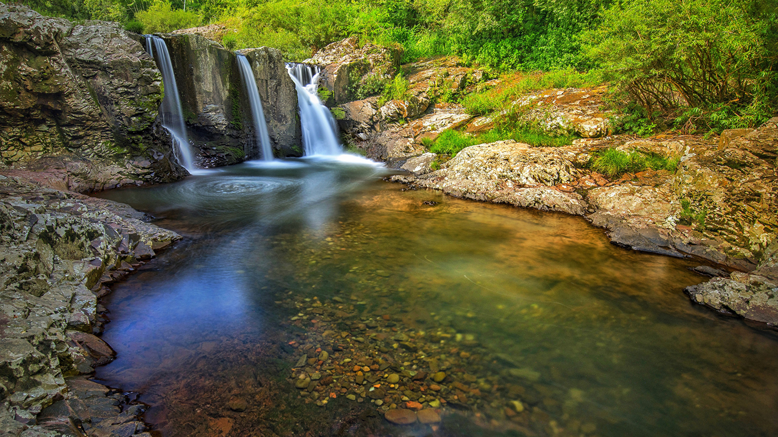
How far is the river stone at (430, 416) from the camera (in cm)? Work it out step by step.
Edges: (416, 415), (440, 415)
Physical size ≈ 17.3 cm
Size in pixels = 440 - 416 = 24 px
Focal length ≈ 360 px
Distance from the camera = focal length · physical size / size in pixels = 360 · 17.3 / 24 = 259.5 cm
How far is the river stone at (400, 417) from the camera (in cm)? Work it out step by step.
Edges: (384, 416), (416, 416)
Physical size ≈ 23.8 cm
Size in pixels = 416 - 384 = 32 px
Distance from the camera = focal length · physical size / size in pixels = 360 · 23.8 / 32 = 267.8 cm
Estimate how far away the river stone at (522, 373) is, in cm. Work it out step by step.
Edges: (510, 368), (539, 377)
Physical size ≈ 26.3 cm
Size in pixels = √((539 - 510)² + (377 - 368)²) = 30 px
Distance from the camera = focal length · physical size / size in pixels = 360 · 26.3 / 30 = 315.6 cm
